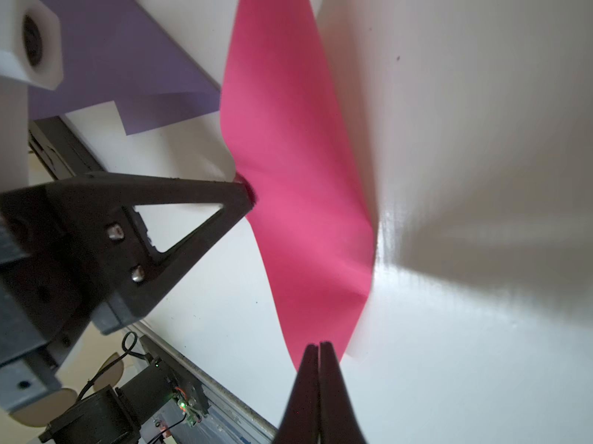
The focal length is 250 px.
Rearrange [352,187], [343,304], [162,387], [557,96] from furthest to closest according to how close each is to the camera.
1. [162,387]
2. [343,304]
3. [352,187]
4. [557,96]

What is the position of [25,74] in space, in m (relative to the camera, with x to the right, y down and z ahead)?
(-0.107, -0.055, 0.108)

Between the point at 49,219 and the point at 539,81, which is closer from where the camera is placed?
the point at 539,81

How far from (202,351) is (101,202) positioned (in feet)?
0.893

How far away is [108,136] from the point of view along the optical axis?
254 mm

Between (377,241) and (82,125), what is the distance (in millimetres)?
343

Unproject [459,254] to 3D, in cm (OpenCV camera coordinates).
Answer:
(6.1, 1.1, 8.8)

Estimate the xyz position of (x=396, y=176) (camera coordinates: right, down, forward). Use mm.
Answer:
(38, -16, 91)

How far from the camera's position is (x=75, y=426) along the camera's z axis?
1.206 feet

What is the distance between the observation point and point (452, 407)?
11.4 cm

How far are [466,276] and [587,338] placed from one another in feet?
0.121

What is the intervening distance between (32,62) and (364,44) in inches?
5.29

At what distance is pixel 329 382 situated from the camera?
0.246 feet

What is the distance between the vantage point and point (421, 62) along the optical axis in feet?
0.241

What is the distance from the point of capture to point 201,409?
0.398 metres

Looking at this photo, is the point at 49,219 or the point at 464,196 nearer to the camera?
the point at 464,196

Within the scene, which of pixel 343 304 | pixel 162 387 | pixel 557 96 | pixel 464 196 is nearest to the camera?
pixel 557 96

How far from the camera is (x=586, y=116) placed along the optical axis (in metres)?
0.057

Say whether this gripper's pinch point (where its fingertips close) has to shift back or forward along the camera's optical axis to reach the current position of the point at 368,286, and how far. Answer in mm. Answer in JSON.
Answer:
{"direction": "forward", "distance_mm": 23}

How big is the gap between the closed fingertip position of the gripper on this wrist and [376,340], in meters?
0.048

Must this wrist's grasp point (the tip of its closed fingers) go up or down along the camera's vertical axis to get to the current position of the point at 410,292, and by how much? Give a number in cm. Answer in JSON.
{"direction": "up", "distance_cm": 2.0}

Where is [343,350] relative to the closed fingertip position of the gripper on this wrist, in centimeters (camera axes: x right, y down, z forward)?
(2.0, 2.1, 4.9)

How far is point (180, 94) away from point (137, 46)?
0.035 meters

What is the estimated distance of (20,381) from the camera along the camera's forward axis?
11.2 centimetres

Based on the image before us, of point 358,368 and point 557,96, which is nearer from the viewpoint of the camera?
point 557,96

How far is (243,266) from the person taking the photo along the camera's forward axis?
7.31 inches

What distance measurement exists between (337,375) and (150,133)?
200 mm
